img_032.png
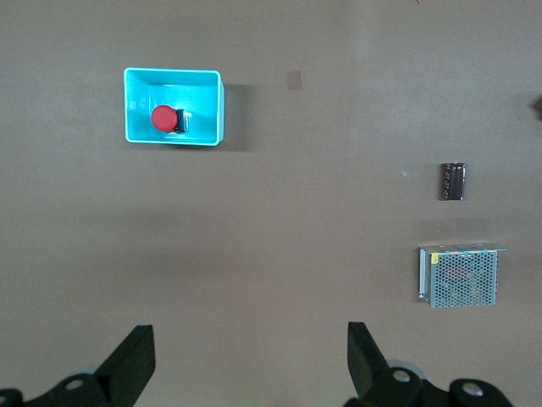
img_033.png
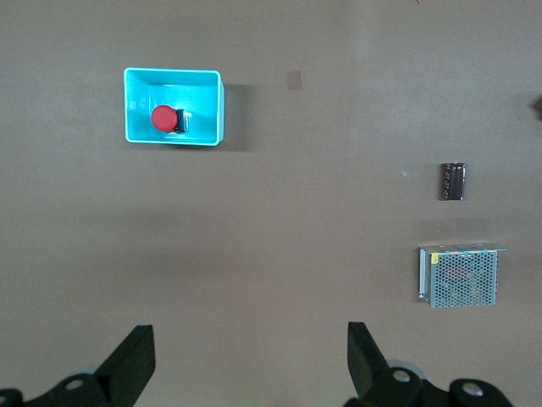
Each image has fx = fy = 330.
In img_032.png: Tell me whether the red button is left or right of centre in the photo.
left
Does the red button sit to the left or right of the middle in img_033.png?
left
